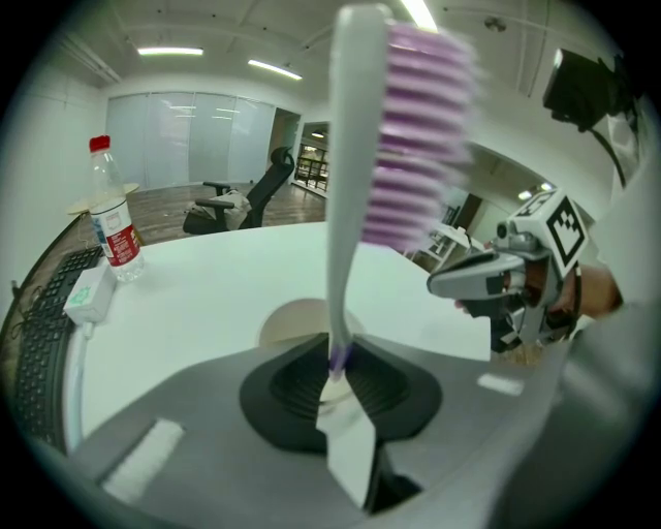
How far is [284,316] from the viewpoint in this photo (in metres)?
0.13

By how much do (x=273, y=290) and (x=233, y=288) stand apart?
6.2 cm

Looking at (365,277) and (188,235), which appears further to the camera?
(188,235)

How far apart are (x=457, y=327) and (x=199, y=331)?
17.41 inches

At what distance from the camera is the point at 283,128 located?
3754 mm

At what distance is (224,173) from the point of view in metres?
3.39

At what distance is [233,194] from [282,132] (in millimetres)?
4502

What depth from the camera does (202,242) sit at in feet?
0.92

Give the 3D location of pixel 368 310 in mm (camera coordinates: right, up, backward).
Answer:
(64, -87, -254)

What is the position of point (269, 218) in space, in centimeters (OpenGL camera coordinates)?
(-93.2, 62.0, -222.2)

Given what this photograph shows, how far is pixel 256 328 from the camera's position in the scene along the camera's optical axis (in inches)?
7.07

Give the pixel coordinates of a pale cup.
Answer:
(295, 323)

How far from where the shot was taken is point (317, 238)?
424 millimetres

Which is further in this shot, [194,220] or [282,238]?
[194,220]

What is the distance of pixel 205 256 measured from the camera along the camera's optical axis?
0.25 meters

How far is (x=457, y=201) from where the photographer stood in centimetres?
460.9

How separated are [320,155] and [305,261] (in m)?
4.84

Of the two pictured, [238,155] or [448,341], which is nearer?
[448,341]

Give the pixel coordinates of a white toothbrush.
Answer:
(355, 175)
